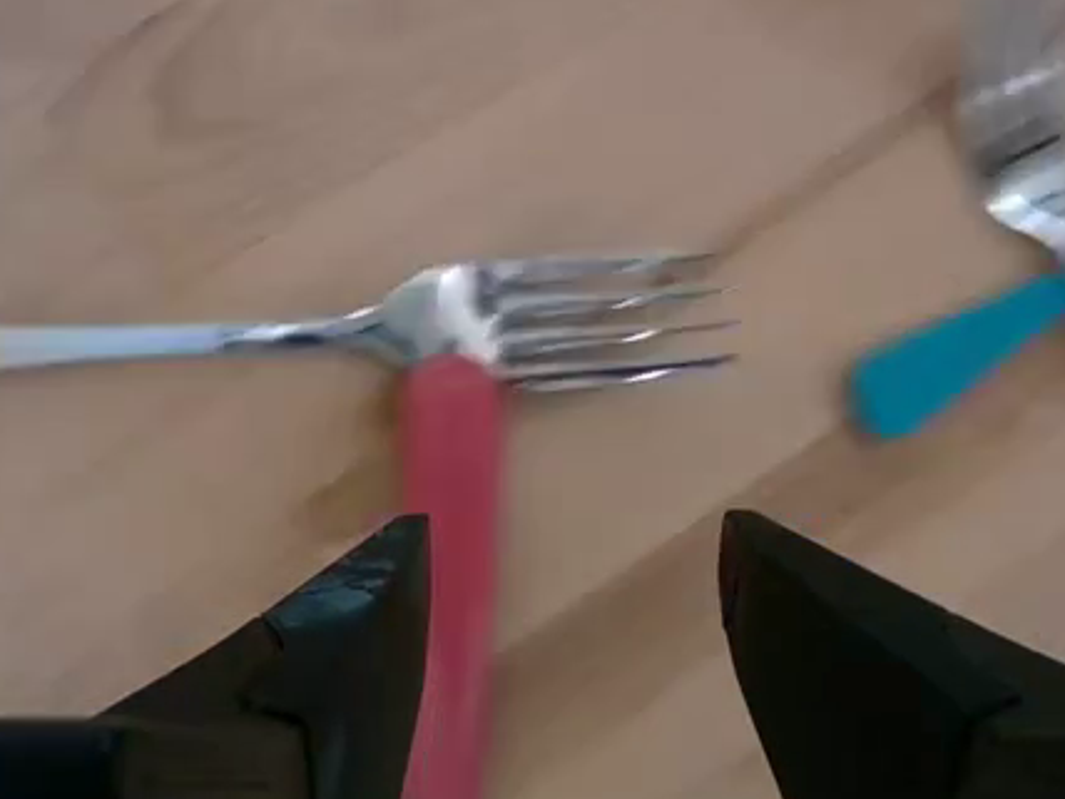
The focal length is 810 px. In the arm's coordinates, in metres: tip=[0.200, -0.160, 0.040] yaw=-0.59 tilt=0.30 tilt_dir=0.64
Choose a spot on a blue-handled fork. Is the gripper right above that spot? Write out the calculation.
Blue-handled fork: pixel (1004, 329)
Going straight down, the gripper lands at: (509, 484)
Error right in the image ≈ 0.111 m
Error up in the image ≈ 0.032 m
Image right, in the arm's axes = (cos(yaw), sin(yaw)) = (cos(-0.59), sin(-0.59)) = (0.831, -0.556)
Image up, in the arm's axes = (-sin(yaw), cos(yaw)) = (0.556, 0.831)
Move = error right * image right + error up * image up = 0.111 * (0.831, -0.556) + 0.032 * (0.556, 0.831) = (0.110, -0.035) m
Goal = tip + move = (0.200, -0.160) + (0.110, -0.035) = (0.310, -0.195) m
Distance to move = sqrt(0.110^2 + (-0.035)^2) = 0.115 m
Lined up (within 0.02 m)? 0.115 >= 0.02, so no
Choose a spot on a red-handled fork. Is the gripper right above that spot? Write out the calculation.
Red-handled fork: pixel (446, 491)
Going straight down, the gripper lands at: (509, 484)
Error right in the image ≈ -0.013 m
Error up in the image ≈ 0.000 m
Image right, in the arm's axes = (cos(yaw), sin(yaw)) = (cos(-0.59), sin(-0.59)) = (0.831, -0.556)
Image up, in the arm's axes = (-sin(yaw), cos(yaw)) = (0.556, 0.831)
Move = error right * image right + error up * image up = -0.013 * (0.831, -0.556) + 0.000 * (0.556, 0.831) = (-0.011, 0.007) m
Goal = tip + move = (0.200, -0.160) + (-0.011, 0.007) = (0.189, -0.153) m
Distance to move = sqrt((-0.011)^2 + 0.007^2) = 0.013 m
Lined up (within 0.02 m)? 0.013 < 0.02, so yes
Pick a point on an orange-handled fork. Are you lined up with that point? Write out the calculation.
Orange-handled fork: pixel (60, 349)
Going straight down, the gripper lands at: (509, 484)
Error right in the image ≈ -0.088 m
Error up in the image ≈ 0.029 m
Image right, in the arm's axes = (cos(yaw), sin(yaw)) = (cos(-0.59), sin(-0.59)) = (0.831, -0.556)
Image up, in the arm's axes = (-sin(yaw), cos(yaw)) = (0.556, 0.831)
Move = error right * image right + error up * image up = -0.088 * (0.831, -0.556) + 0.029 * (0.556, 0.831) = (-0.057, 0.073) m
Goal = tip + move = (0.200, -0.160) + (-0.057, 0.073) = (0.143, -0.087) m
Distance to move = sqrt((-0.057)^2 + 0.073^2) = 0.093 m
Lined up (within 0.02 m)? 0.093 >= 0.02, so no
